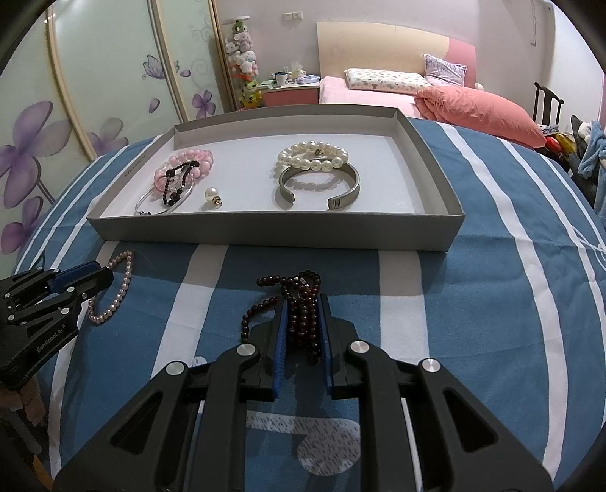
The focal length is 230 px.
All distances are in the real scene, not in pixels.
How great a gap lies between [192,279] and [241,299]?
0.138ft

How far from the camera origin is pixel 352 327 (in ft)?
0.292

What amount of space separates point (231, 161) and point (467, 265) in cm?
24.7

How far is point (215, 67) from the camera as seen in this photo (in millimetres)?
1500

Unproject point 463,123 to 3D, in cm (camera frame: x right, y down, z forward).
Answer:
(73.4, -56.2, 77.3)

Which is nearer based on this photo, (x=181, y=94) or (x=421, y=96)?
(x=421, y=96)

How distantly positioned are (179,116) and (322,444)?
5.743 feet

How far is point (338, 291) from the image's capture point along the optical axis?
13.4 cm

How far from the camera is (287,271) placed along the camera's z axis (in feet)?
0.477

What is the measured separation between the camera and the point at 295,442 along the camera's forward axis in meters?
0.083

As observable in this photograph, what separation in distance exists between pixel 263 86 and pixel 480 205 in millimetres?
1947

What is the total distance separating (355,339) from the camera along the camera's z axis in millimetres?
81

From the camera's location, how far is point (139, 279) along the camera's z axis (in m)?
0.151

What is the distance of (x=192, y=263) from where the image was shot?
0.510 feet

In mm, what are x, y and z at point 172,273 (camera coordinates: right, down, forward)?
(-95, 20, 152)

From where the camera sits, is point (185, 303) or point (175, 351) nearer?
point (175, 351)

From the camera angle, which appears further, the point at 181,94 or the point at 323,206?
the point at 181,94
